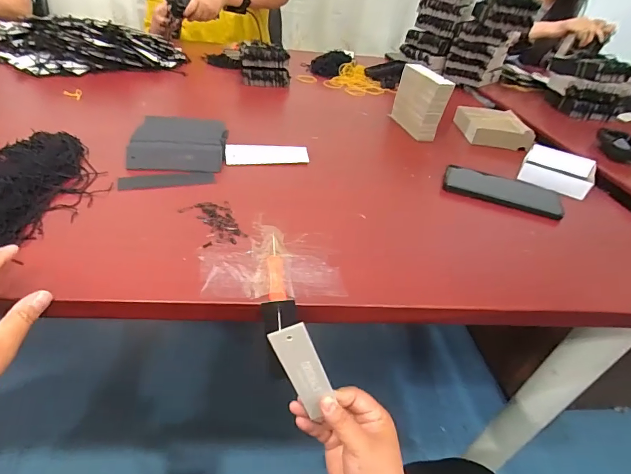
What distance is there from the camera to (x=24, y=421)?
0.870 meters

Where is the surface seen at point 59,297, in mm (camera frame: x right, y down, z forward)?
(-234, 55, 339)

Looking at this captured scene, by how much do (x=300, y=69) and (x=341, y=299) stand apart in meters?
0.868

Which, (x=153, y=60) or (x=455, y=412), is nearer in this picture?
(x=153, y=60)

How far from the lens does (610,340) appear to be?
0.550 m

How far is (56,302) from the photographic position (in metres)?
0.336

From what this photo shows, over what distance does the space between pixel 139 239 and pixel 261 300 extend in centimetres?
16.3

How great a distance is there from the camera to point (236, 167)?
571 mm

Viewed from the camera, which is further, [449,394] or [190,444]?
[449,394]

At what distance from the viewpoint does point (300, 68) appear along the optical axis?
108.2 centimetres

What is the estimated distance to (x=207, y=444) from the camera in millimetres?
906

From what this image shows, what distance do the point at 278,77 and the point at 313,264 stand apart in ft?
2.043

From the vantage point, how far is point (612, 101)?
0.852 metres

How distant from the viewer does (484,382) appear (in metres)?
1.267

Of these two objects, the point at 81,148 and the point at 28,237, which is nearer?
the point at 28,237

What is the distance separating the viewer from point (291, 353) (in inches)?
13.41

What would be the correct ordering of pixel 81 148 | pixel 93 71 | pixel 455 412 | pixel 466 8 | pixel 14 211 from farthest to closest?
pixel 455 412 → pixel 466 8 → pixel 93 71 → pixel 81 148 → pixel 14 211

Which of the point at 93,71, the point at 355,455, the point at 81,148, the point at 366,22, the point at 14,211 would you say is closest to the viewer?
the point at 355,455

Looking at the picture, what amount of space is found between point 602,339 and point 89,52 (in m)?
1.077

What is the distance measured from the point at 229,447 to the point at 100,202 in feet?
2.294

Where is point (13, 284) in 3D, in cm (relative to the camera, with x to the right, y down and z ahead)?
(-28.1, 4.4, 34.2)

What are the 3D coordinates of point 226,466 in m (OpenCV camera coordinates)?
(-0.207, 0.528, 0.885)

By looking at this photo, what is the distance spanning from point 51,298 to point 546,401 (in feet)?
2.315
